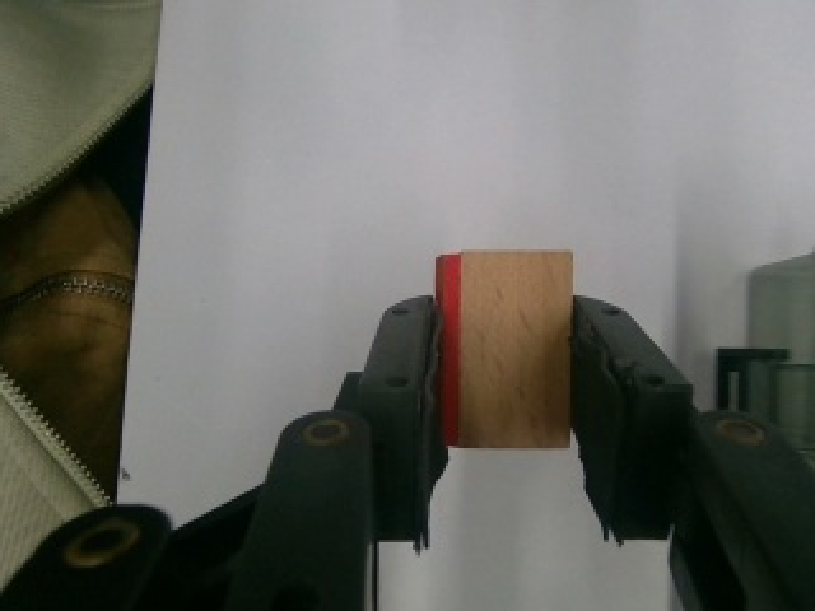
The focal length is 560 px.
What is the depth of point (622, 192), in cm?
16.2
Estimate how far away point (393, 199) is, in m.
0.158
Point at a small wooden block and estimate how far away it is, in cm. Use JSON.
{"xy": [515, 370], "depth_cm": 8.4}
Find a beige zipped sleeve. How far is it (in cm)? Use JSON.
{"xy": [3, 126], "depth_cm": 19.0}
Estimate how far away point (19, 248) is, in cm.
18.5
